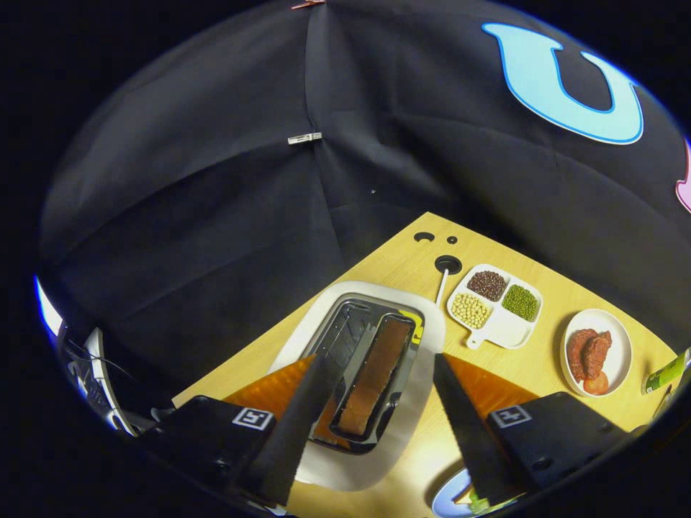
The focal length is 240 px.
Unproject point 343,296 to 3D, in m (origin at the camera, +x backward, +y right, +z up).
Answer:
(-0.209, -0.002, -0.039)

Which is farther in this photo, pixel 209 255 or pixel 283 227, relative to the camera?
pixel 283 227

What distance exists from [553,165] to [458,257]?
30.3 cm

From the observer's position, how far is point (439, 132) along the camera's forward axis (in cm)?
43.4

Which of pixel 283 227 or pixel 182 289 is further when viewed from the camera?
pixel 283 227

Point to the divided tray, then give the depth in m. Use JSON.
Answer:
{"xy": [497, 307], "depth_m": 0.312}

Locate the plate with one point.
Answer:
[596,352]

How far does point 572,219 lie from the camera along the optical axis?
30.0 centimetres

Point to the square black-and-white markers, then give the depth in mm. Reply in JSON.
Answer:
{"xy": [253, 418], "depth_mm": 65}

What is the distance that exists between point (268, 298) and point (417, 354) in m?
0.66

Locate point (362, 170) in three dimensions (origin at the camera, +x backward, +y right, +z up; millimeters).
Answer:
(-676, 43, 312)

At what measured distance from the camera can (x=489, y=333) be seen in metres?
0.28

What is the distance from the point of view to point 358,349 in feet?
0.55

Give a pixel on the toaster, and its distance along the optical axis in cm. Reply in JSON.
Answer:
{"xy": [363, 374], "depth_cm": 14.8}

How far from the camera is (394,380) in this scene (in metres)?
0.14

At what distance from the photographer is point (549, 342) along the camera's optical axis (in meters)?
0.25

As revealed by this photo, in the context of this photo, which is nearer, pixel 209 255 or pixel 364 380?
pixel 364 380

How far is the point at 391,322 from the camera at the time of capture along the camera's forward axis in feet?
0.59

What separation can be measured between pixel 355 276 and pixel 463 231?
286mm

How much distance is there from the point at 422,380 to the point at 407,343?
3.5cm

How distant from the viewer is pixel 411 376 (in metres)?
0.14
